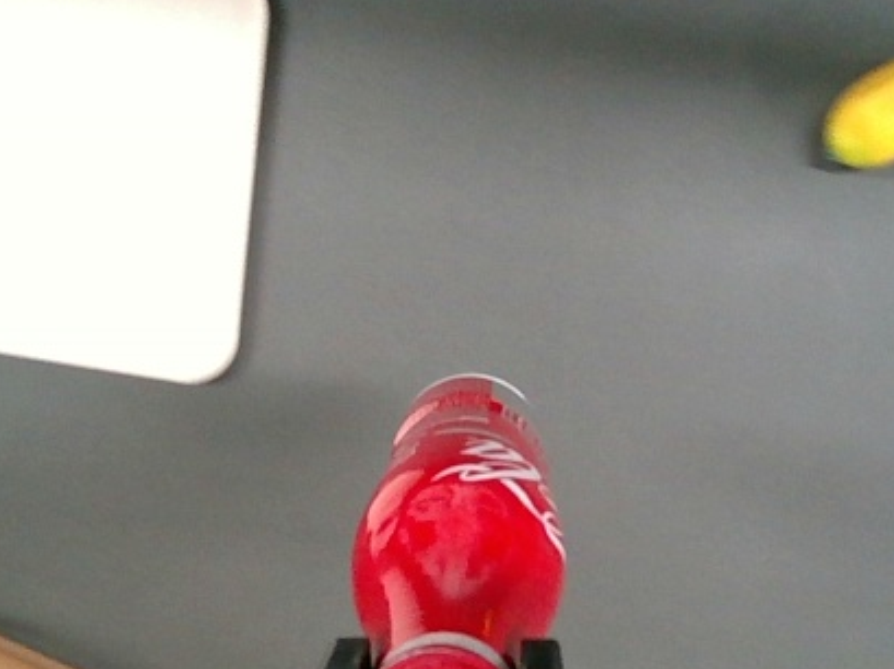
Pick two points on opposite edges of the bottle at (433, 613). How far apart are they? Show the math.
Actual size ~ 4.0 cm
Endpoints: (357, 613), (556, 613)
Size in pixels = 556 - 357 = 199 px
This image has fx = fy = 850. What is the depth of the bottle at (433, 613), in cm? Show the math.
Depth = focal length * actual size / size in pixels = 850 * 4.0 / 199 = 17.1 cm
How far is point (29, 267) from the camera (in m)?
0.548
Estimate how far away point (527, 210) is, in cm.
54.1
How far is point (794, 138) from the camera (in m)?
0.532
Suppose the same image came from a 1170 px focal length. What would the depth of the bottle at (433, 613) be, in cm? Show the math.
Depth = focal length * actual size / size in pixels = 1170 * 4.0 / 199 = 23.5 cm
